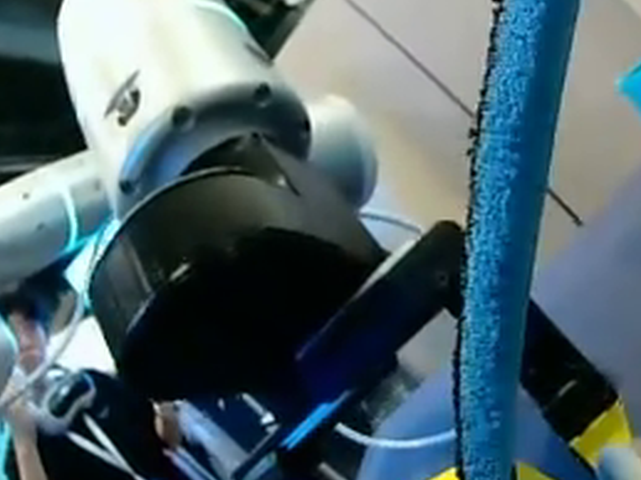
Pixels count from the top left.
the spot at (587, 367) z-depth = 129 mm
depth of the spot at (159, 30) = 220 mm
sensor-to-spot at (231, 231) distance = 124 mm
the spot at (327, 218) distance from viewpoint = 165 mm
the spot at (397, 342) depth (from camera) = 160 mm
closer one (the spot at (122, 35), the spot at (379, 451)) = the spot at (122, 35)
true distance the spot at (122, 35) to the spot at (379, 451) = 701 mm
